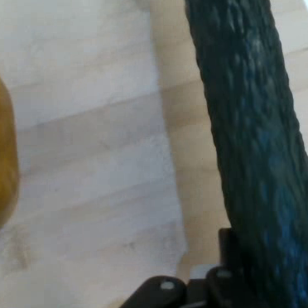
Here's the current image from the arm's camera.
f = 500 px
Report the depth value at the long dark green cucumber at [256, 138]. About 16.5cm
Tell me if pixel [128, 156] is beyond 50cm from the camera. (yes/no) No
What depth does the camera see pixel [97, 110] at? About 27.6cm
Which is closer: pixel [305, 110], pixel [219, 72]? Pixel [219, 72]
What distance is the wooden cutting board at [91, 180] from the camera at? About 26.4cm
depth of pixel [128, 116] About 27.5cm
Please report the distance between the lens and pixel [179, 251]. About 25.5cm
